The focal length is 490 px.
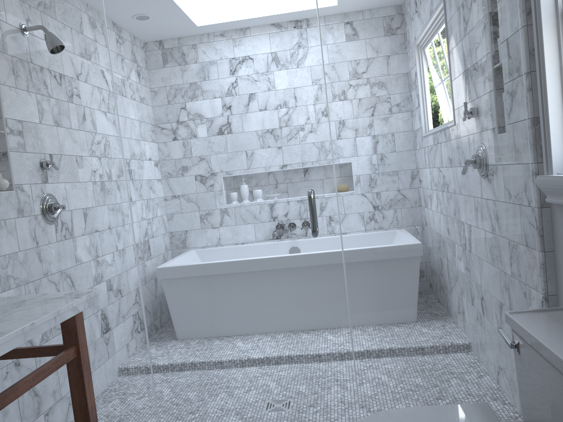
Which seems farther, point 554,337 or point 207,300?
point 207,300

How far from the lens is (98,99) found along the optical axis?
577 cm

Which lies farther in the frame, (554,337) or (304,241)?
(304,241)

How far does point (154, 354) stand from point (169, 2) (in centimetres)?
431

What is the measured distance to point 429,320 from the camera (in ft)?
16.5

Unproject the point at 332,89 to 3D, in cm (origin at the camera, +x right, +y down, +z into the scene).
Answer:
(67, -160, 642)

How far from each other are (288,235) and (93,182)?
7.45ft

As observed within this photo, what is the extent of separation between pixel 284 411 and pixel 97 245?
2560 mm

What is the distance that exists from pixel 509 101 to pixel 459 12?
1365mm

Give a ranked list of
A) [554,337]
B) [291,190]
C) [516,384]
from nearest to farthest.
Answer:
[554,337] < [516,384] < [291,190]

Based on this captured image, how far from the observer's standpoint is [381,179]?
19.9 feet

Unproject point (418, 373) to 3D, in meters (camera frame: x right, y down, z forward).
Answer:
(1.19, 1.42, 4.24)

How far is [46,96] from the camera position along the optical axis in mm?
5326

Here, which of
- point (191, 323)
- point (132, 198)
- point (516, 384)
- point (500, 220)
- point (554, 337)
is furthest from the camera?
point (132, 198)

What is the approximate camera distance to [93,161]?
537 centimetres

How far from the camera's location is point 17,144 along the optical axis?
4.95 meters

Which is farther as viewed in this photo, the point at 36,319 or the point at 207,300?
the point at 207,300

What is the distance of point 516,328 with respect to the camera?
143 cm

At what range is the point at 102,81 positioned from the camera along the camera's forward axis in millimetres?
5919

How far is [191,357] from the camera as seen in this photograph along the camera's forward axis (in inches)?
181

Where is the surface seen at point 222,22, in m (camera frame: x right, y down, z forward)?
(-0.80, -2.55, 6.59)

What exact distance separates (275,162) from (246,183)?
46 cm

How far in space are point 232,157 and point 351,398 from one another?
3.39m
